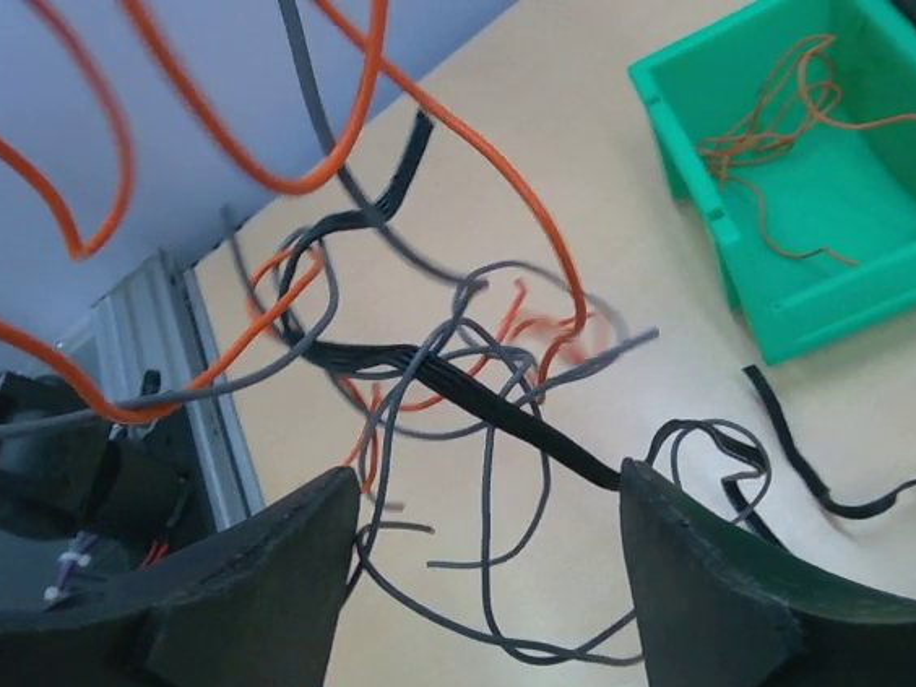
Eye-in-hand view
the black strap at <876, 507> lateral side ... right
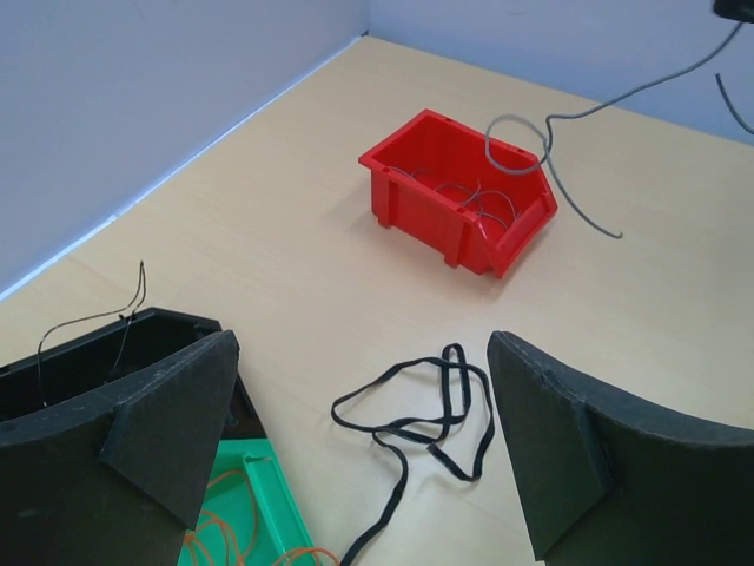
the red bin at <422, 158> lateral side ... right
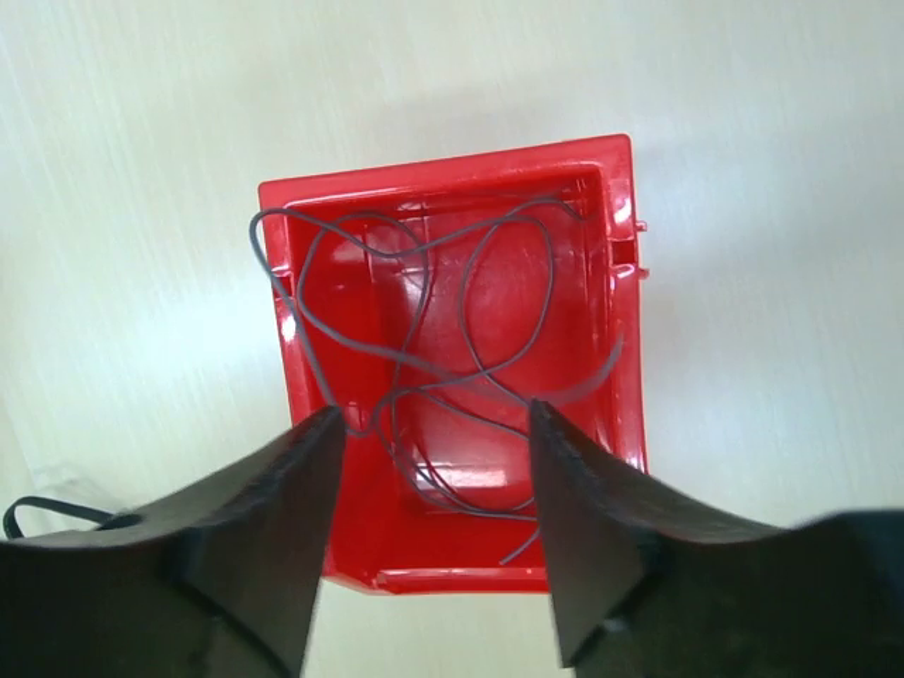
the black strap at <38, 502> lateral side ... left
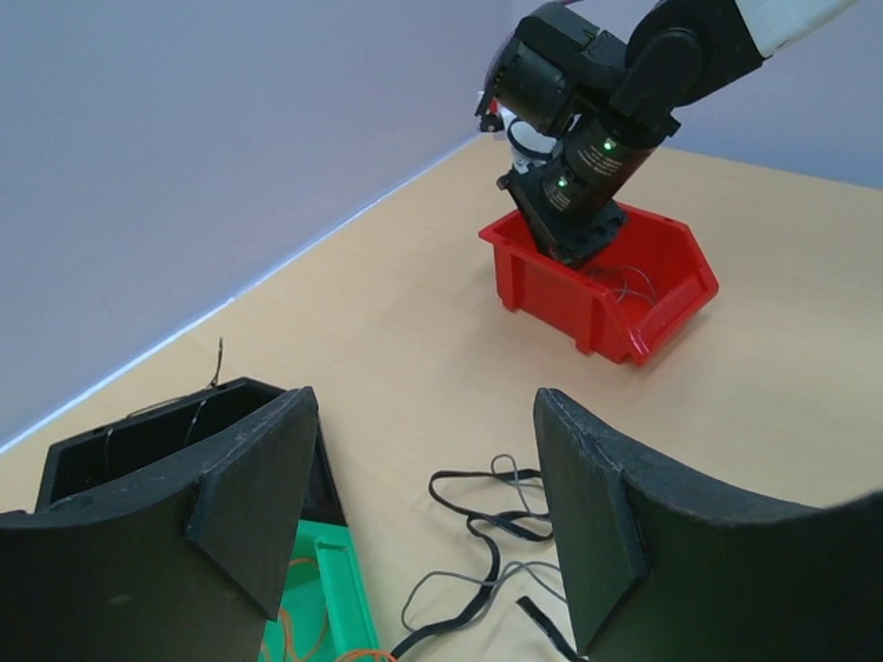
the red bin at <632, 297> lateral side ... right
